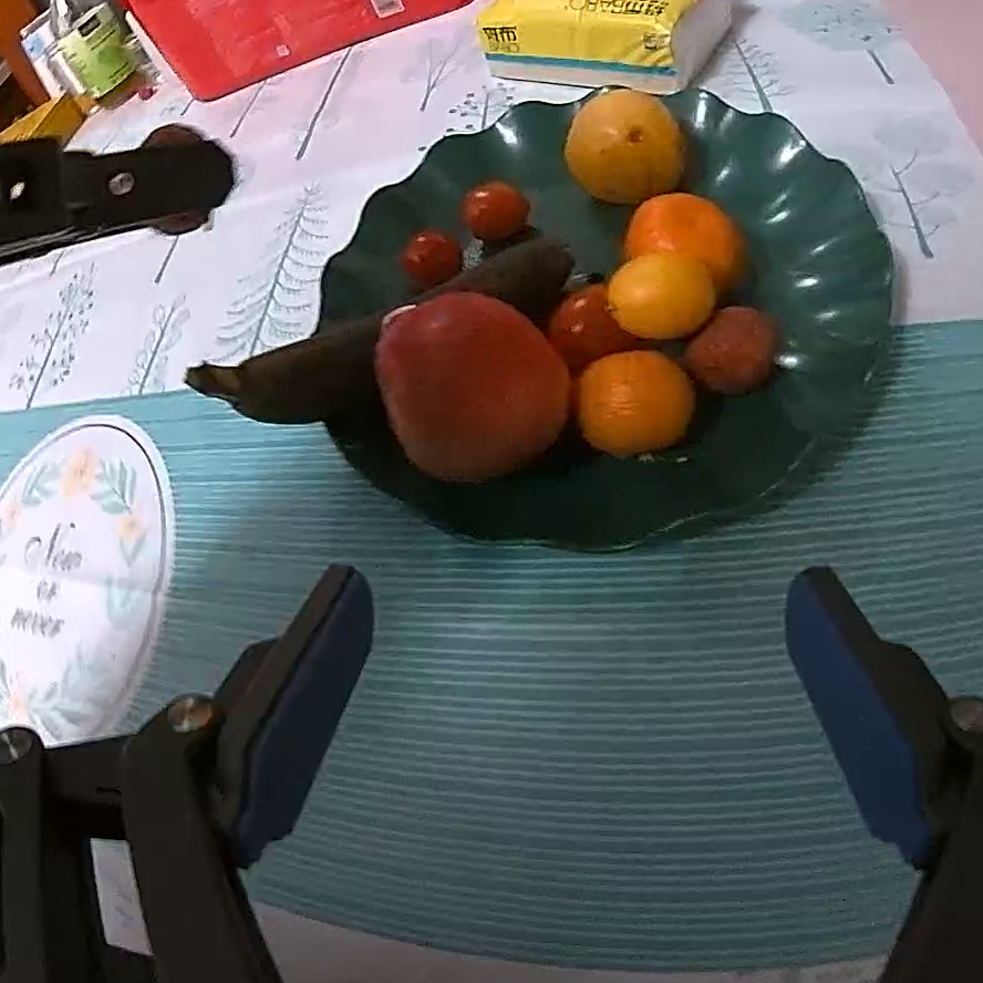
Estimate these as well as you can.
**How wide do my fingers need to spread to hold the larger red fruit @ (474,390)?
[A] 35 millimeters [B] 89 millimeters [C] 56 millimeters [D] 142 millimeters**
[C]

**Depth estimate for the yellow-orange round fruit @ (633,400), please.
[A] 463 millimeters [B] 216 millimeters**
[B]

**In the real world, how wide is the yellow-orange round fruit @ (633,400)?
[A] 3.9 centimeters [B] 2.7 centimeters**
[A]

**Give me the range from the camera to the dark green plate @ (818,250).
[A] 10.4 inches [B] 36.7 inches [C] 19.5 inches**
[A]

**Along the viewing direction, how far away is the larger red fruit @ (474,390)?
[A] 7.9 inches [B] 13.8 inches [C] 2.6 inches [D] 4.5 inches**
[A]

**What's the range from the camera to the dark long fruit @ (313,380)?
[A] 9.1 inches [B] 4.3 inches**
[A]

